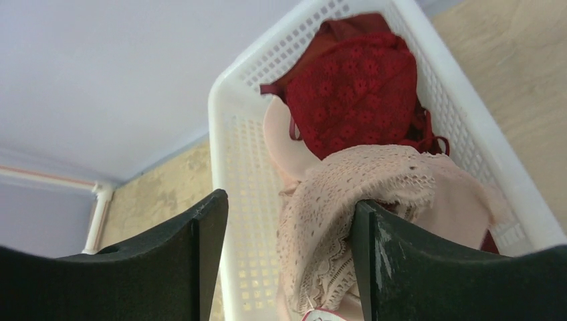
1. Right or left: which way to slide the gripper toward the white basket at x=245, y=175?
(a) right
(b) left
b
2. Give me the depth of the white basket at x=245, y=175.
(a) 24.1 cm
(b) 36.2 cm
b
